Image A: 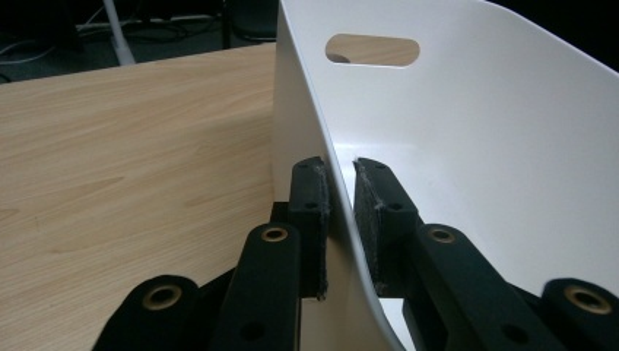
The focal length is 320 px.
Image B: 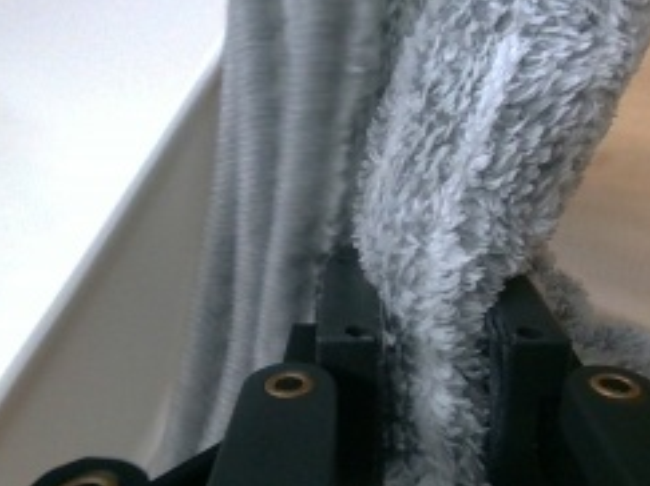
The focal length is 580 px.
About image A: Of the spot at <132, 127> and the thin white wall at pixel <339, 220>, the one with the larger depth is the spot at <132, 127>.
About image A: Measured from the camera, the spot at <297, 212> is 8 cm away.
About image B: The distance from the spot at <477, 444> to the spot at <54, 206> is 29 cm.
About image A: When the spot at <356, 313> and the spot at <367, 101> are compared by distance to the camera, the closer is the spot at <356, 313>.
